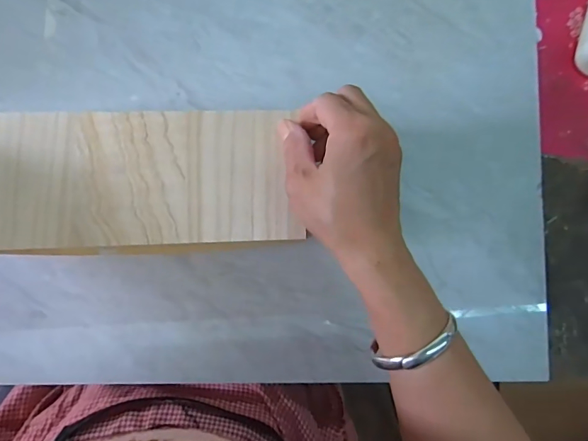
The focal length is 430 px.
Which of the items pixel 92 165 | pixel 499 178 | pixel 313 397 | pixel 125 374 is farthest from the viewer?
pixel 313 397

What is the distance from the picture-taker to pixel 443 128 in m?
0.41

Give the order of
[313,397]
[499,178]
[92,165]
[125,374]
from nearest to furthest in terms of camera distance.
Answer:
[92,165], [125,374], [499,178], [313,397]

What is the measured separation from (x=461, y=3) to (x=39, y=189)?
0.41m

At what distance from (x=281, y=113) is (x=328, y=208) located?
0.10 meters

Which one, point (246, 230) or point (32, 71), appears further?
point (32, 71)

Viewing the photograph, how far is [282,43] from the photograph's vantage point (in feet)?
1.32

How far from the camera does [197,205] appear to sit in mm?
323

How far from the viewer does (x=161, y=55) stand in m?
0.39

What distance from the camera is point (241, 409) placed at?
1.267 ft

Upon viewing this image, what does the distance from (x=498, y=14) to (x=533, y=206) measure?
0.19 m

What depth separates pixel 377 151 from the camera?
0.895 ft

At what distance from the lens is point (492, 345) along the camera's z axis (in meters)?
0.40

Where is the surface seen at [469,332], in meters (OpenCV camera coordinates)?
(0.160, 0.102, 0.395)

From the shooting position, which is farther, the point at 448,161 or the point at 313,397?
the point at 313,397

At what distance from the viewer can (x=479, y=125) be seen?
411 mm

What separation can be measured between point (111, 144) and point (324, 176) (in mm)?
164

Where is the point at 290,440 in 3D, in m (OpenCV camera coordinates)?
(-0.003, 0.192, 0.382)

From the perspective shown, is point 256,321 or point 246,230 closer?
point 246,230

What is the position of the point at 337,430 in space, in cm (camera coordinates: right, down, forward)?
(4.3, 20.8, 43.3)

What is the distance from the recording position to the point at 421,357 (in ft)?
0.87

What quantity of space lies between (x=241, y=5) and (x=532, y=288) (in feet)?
1.23

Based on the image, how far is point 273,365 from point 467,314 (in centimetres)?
18.0
